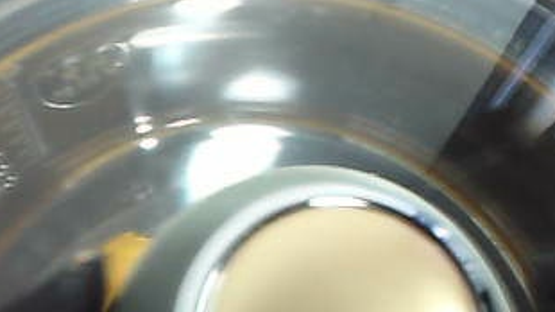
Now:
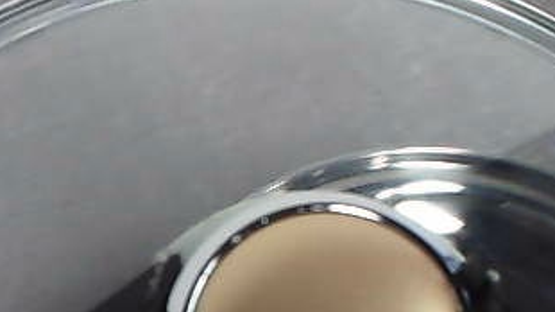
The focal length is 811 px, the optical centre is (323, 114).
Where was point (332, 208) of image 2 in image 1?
moved
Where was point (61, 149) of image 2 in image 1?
out of view
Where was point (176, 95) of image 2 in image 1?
out of view
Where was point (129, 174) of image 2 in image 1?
out of view
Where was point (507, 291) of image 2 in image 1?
on the gripper
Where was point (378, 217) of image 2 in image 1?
moved
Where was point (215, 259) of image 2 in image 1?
moved
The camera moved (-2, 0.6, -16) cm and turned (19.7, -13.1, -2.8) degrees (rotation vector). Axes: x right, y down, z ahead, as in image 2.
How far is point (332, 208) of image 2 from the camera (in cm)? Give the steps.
Same point in image 1: it moved, so can't triangulate
Depth: about 11.5 cm
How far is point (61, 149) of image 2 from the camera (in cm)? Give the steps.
Same point in image 1: out of view, so can't triangulate
Depth: about 18.0 cm
